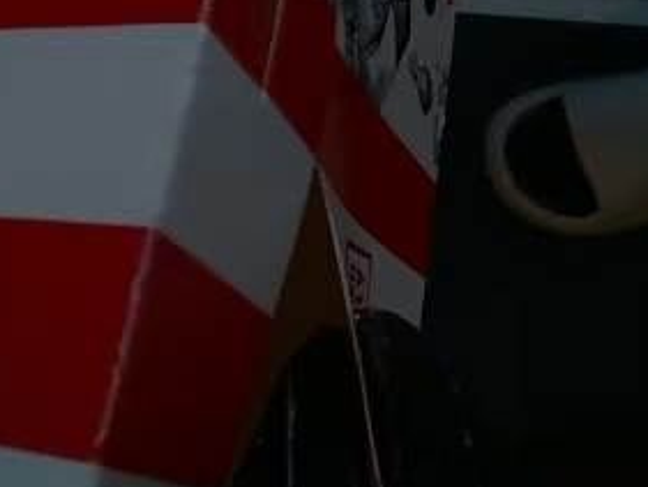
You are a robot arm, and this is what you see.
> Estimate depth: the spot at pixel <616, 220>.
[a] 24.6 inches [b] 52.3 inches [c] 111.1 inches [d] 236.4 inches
a
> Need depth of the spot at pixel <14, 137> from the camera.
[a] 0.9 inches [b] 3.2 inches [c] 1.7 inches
b
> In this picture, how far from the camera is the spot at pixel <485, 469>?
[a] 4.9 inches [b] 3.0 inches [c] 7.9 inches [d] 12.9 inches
b
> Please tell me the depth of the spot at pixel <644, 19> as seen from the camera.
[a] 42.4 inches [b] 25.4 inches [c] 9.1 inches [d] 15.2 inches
b
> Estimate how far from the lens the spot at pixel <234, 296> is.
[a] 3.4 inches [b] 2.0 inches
a
